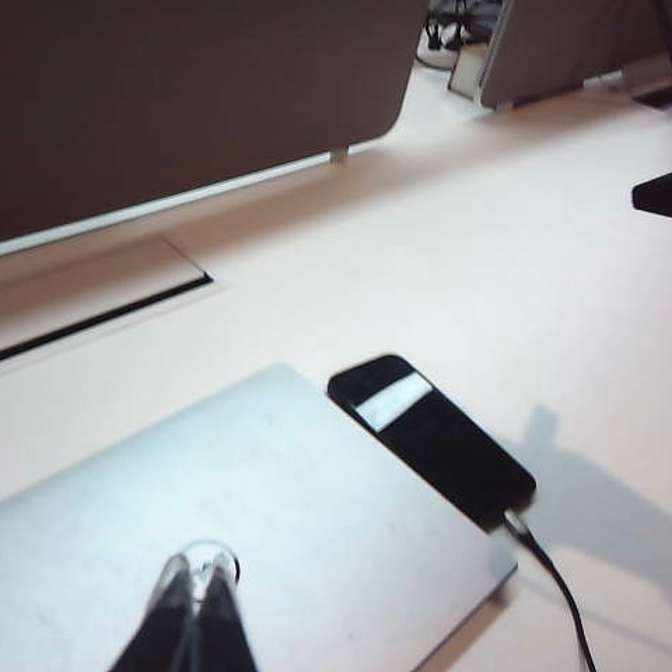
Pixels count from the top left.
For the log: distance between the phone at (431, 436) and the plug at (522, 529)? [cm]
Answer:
9 centimetres
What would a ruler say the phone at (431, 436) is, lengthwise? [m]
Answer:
0.16 metres
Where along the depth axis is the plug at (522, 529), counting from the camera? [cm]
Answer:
44 centimetres
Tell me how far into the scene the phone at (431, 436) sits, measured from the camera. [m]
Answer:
0.48 metres
